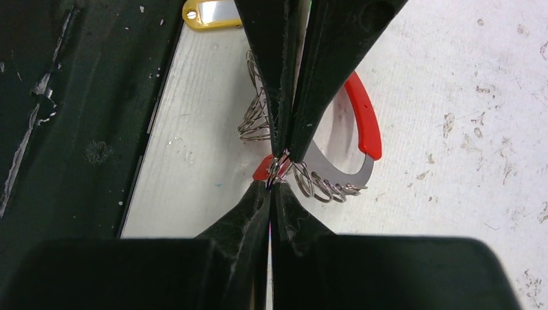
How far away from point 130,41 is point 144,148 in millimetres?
71

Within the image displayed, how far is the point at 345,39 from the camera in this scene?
0.265 feet

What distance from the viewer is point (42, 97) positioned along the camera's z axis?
0.183 meters

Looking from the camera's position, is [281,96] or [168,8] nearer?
[281,96]

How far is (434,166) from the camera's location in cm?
24.8

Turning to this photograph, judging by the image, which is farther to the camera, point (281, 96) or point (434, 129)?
point (434, 129)

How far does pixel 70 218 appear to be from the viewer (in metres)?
0.185

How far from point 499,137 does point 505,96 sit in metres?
0.039

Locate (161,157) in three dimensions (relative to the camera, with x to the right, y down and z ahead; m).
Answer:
(-0.075, 0.002, 0.199)

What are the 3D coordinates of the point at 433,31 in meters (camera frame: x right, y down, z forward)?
(0.137, -0.105, 0.252)

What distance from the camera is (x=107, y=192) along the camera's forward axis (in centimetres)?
19.1

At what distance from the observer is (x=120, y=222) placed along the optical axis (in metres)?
0.192

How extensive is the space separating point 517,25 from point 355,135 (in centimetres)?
20.0

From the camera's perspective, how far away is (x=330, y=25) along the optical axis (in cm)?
7.8

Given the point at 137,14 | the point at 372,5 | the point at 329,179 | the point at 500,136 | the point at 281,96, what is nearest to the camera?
the point at 372,5

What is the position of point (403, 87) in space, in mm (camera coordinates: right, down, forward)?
(107, -55, 243)

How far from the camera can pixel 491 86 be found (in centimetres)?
26.4

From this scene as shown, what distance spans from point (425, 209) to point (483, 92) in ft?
0.393

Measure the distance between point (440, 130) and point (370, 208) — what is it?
0.301 feet

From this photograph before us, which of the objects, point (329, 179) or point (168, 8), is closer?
point (329, 179)

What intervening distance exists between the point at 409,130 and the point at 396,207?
6.4 cm

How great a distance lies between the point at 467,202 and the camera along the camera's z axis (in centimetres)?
25.5

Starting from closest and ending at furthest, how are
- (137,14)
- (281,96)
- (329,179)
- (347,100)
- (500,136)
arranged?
1. (281,96)
2. (329,179)
3. (137,14)
4. (347,100)
5. (500,136)
